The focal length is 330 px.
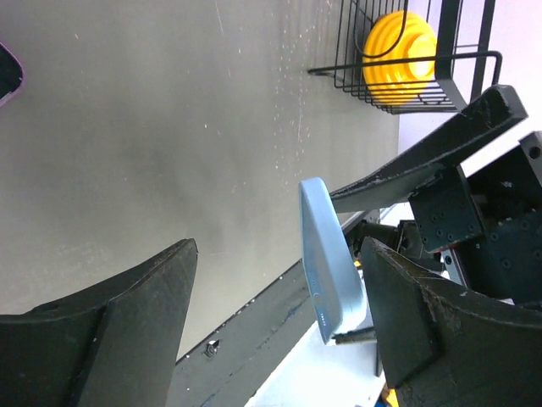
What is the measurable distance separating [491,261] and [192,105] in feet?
0.75

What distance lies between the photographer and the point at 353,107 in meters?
0.51

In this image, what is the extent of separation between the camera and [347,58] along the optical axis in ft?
1.53

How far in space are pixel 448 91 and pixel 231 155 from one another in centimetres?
24.4

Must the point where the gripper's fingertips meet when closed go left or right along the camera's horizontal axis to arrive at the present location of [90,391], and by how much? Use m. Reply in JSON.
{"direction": "left", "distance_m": 0.041}

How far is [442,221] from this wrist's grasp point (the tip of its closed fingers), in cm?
11.9

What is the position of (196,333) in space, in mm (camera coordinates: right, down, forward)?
(-72, 118, 301)

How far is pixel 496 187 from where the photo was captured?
0.19m

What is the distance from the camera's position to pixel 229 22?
0.28m

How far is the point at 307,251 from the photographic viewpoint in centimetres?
17.8

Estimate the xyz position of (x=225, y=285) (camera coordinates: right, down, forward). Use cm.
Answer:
(-4.9, 8.0, 32.5)

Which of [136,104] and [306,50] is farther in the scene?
[306,50]

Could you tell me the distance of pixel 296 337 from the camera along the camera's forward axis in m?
0.45

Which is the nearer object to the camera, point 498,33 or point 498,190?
point 498,190

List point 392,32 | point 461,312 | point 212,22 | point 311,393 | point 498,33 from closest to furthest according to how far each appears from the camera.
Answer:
point 461,312
point 212,22
point 392,32
point 311,393
point 498,33

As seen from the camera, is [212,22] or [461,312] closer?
[461,312]

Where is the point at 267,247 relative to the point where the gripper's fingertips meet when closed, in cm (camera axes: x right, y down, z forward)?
(-1.0, 2.9, 22.4)

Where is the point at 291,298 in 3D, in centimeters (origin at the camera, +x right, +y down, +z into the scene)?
(2.1, 12.2, 43.0)

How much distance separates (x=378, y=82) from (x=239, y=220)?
0.29 metres

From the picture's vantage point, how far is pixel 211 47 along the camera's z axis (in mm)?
268

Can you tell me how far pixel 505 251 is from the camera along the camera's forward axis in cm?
17.1

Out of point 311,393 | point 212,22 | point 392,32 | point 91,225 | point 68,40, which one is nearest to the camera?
point 68,40

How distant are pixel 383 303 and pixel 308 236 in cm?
6.0

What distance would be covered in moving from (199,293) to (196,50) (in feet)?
0.67

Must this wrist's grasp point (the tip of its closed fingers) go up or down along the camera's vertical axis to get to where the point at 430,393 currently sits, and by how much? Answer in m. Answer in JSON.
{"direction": "down", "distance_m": 0.027}

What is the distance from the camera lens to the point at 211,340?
1.042ft

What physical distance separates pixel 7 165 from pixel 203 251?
0.16m
